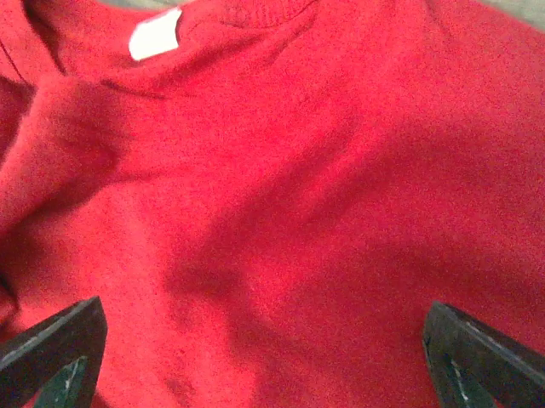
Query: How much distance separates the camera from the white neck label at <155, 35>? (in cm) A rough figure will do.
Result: about 16 centimeters
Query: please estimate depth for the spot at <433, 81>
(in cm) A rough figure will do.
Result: about 11 centimeters
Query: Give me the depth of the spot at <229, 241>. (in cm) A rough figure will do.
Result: about 12 centimeters
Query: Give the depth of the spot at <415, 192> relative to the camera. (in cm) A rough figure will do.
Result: about 11 centimeters
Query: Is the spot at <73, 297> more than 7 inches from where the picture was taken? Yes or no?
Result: no
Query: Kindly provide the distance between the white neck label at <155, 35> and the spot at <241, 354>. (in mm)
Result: about 149 millimeters
